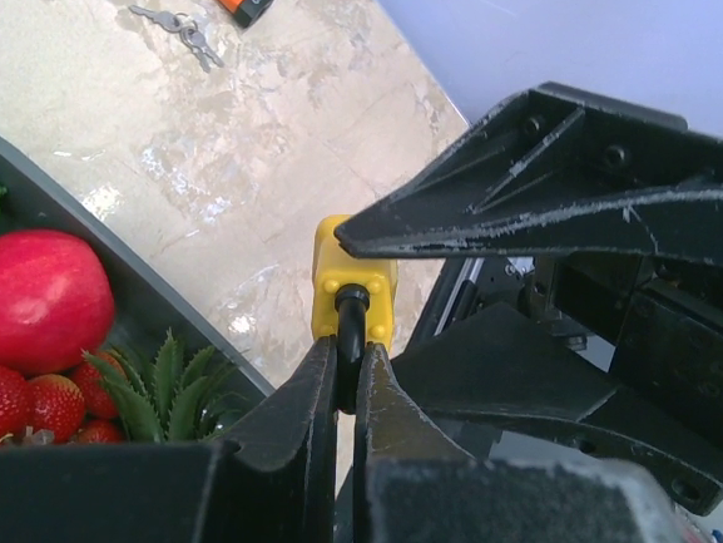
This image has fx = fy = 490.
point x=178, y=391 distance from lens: 269 mm.
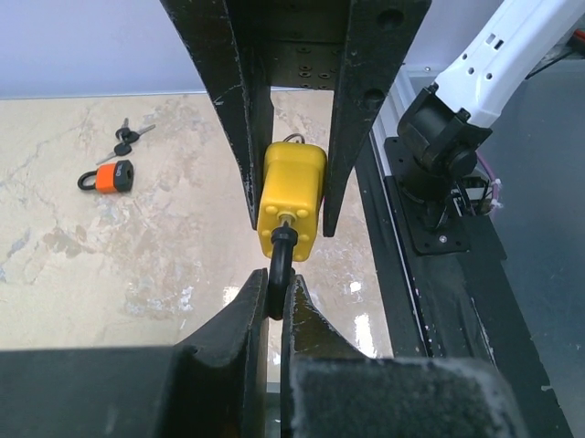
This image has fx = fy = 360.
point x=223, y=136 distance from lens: 554 mm.
